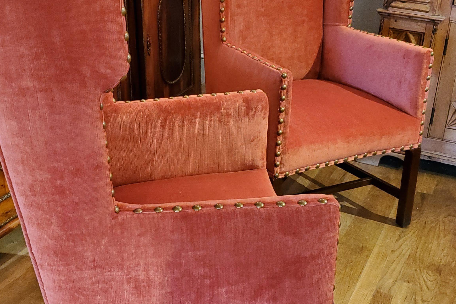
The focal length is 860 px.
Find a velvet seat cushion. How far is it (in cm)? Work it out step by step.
Position in the image: (198, 188)
Edge pixels: (115, 194), (271, 183)
Span in pixels = √((271 - 115)² + (194 - 183)²) = 156 px
Actual span ≈ 37.2 cm
Distance = focal length · actual span / span in pixels = 860 · 37.2 / 156 = 205.1 cm
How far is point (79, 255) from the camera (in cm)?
169.1
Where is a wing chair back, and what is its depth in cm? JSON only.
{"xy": [43, 52], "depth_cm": 149.5}
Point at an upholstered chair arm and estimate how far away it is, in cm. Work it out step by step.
Position in the image: (214, 277)
Edge pixels: (71, 303), (334, 255)
Span in pixels = √((334 - 71)² + (303 - 255)²) = 267 px
Actual span ≈ 54.0 cm
Distance = focal length · actual span / span in pixels = 860 · 54.0 / 267 = 173.9 cm
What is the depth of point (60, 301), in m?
1.744
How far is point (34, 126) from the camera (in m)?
1.550
